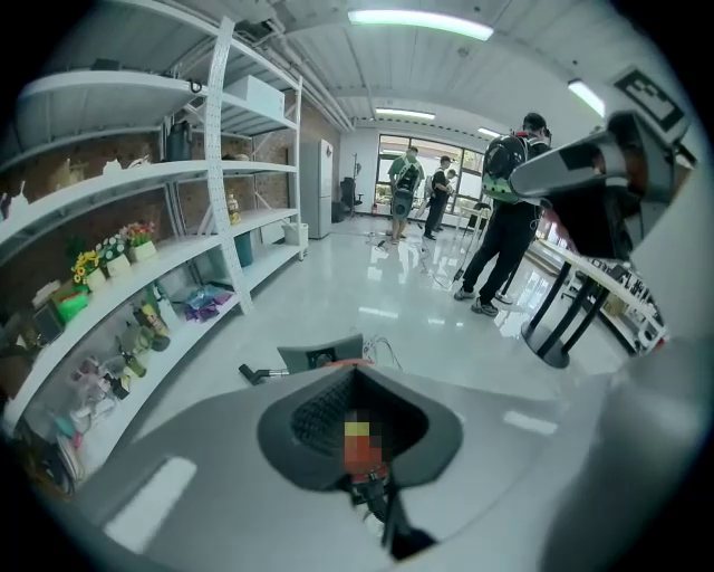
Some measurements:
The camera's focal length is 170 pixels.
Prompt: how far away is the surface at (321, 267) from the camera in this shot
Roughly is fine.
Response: roughly 173 cm

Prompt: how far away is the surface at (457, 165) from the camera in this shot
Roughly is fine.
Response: roughly 387 cm

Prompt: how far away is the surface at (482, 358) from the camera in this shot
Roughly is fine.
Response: roughly 88 cm

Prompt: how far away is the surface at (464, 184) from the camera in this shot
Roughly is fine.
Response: roughly 414 cm

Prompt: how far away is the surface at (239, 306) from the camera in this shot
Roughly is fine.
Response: roughly 111 cm

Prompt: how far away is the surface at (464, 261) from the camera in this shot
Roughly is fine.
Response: roughly 225 cm

